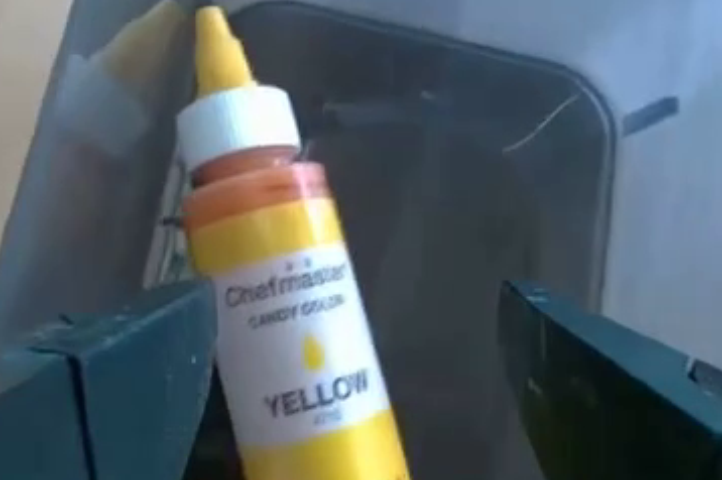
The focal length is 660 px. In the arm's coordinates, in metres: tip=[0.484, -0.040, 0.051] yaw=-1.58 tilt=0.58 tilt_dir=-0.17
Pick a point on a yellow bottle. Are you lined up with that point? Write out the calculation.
Yellow bottle: at (325, 472)
Going straight down, the gripper lands at: (348, 308)
Gap right in the picture: about -0.005 m
Gap up in the picture: about -0.030 m
Picture right, in the arm's axes = (cos(yaw), sin(yaw)) = (cos(-1.58), sin(-1.58)) = (-0.009, -1.000)
Picture up, in the arm's axes = (-sin(yaw), cos(yaw)) = (1.000, -0.009)
Move = gap right * picture right + gap up * picture up = -0.005 * (-0.009, -1.000) + (-0.030) * (1.000, -0.009) = (-0.030, 0.005) m
New position = tip + move = (0.484, -0.040) + (-0.030, 0.005) = (0.454, -0.035) m
Distance to move = sqrt((-0.030)^2 + 0.005^2) = 0.030 m
Lined up (within 0.02 m)? 0.030 >= 0.02, so no
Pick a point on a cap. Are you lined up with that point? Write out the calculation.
Cap: at (241, 117)
Going straight down, the gripper lands at: (348, 308)
Gap right in the picture: about -0.021 m
Gap up in the picture: about 0.039 m
Picture right, in the arm's axes = (cos(yaw), sin(yaw)) = (cos(-1.58), sin(-1.58)) = (-0.009, -1.000)
Picture up, in the arm's axes = (-sin(yaw), cos(yaw)) = (1.000, -0.009)
Move = gap right * picture right + gap up * picture up = -0.021 * (-0.009, -1.000) + 0.039 * (1.000, -0.009) = (0.039, 0.021) m
New position = tip + move = (0.484, -0.040) + (0.039, 0.021) = (0.523, -0.019) m
Distance to move = sqrt(0.039^2 + 0.021^2) = 0.044 m
Lined up (within 0.02 m)? 0.044 >= 0.02, so no
